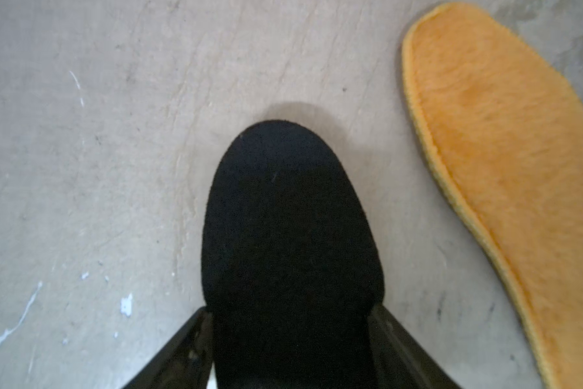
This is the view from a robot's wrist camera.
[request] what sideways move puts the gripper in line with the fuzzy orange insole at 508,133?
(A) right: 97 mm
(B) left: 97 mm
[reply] A
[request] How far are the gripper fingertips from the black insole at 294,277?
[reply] 20 mm.
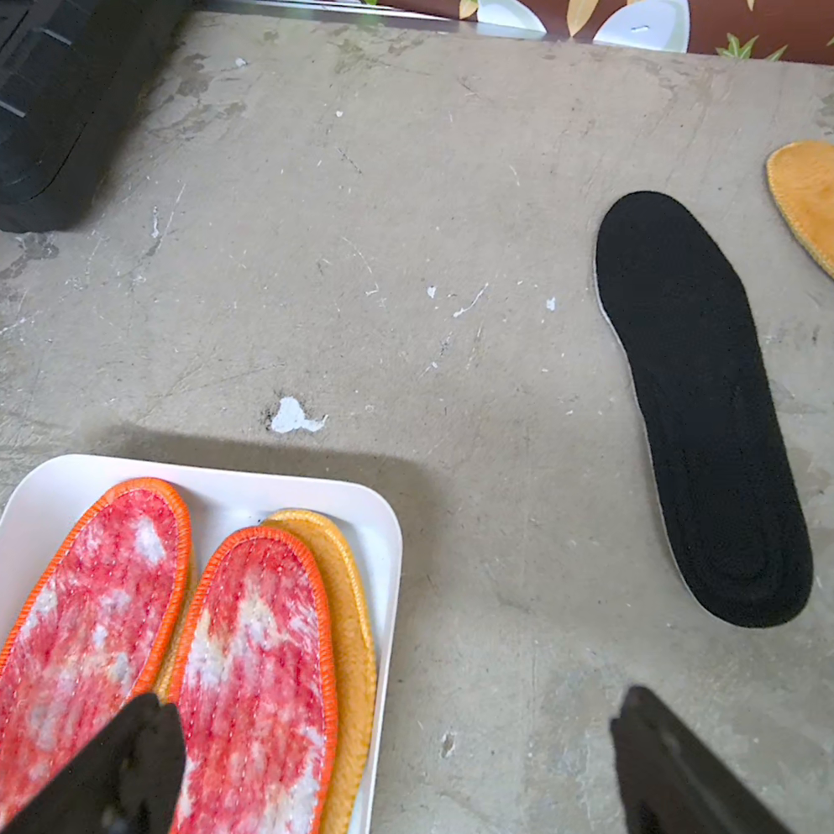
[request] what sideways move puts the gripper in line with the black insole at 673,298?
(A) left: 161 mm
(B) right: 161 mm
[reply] B
